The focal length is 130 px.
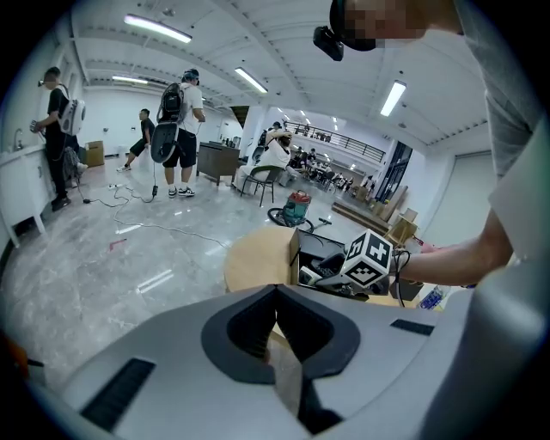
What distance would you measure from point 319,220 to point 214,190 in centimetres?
193.2

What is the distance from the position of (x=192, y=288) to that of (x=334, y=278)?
2.576 ft

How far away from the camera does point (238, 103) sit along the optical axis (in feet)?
13.264

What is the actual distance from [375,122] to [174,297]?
4.887m

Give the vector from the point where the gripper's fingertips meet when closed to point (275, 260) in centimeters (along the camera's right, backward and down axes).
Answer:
(-0.2, -32.2, 7.9)

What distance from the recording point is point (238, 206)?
1.809 metres

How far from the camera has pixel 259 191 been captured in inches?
109.23

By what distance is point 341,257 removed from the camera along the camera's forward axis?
31.6 centimetres

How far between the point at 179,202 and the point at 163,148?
0.675m

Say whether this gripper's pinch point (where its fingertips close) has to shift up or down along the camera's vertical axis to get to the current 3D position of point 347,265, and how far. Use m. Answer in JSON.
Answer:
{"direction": "down", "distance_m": 0.028}

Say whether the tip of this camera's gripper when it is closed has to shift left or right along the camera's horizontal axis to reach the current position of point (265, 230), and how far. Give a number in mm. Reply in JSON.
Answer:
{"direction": "left", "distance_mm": 43}

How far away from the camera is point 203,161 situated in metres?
2.336

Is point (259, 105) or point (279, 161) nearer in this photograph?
point (279, 161)

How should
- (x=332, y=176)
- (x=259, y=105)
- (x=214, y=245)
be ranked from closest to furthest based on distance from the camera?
1. (x=214, y=245)
2. (x=259, y=105)
3. (x=332, y=176)

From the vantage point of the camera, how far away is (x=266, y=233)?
562 mm

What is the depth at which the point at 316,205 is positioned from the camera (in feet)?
10.480

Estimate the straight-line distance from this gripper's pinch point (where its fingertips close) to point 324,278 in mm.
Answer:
251

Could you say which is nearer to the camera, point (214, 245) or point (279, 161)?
point (214, 245)

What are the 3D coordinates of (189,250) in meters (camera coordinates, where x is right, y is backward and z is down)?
(-0.647, -0.887, 0.220)

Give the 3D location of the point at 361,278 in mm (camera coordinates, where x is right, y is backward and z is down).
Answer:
(165, -207, 106)

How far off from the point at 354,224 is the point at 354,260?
3171mm

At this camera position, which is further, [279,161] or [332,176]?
[332,176]

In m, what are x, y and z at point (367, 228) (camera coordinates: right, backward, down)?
(2.481, -3.011, 0.164)

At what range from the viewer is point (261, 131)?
420.6 cm

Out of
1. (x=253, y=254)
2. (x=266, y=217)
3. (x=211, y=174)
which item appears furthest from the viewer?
(x=211, y=174)

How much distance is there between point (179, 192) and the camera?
1.580 meters

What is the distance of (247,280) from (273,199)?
2.132 m
